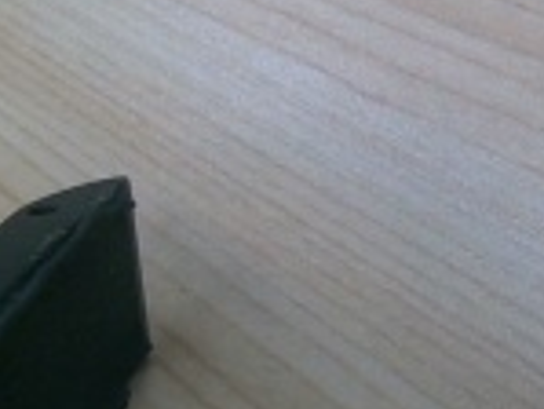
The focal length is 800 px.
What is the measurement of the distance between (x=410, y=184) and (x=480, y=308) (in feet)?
0.065

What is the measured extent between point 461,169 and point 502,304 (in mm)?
20

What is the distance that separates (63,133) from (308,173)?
3.6 cm

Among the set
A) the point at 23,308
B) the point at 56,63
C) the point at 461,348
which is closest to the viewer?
the point at 23,308

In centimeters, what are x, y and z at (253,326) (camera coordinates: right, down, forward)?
(-0.2, 1.5, 10.4)

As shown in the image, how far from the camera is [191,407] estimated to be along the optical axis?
0.101m

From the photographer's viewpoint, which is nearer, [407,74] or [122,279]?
[122,279]

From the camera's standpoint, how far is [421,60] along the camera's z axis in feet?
0.385

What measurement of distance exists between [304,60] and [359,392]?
50 mm

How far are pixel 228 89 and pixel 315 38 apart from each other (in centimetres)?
1.6

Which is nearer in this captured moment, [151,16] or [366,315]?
[366,315]

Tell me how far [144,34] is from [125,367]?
0.057 metres

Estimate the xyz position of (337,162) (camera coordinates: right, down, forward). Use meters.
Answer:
(0.010, -0.006, 0.112)

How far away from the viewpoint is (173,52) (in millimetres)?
124

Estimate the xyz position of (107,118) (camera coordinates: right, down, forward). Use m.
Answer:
(-0.023, -0.013, 0.121)

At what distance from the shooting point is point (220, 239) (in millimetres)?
110

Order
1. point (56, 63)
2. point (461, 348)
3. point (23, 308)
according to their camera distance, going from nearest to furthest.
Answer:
1. point (23, 308)
2. point (461, 348)
3. point (56, 63)

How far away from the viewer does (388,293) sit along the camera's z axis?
4.06 inches

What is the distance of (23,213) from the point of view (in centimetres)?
8.1

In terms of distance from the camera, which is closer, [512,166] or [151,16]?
[512,166]

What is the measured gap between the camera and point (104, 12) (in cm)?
13.0

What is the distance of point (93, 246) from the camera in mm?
79

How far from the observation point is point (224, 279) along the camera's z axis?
0.353 ft
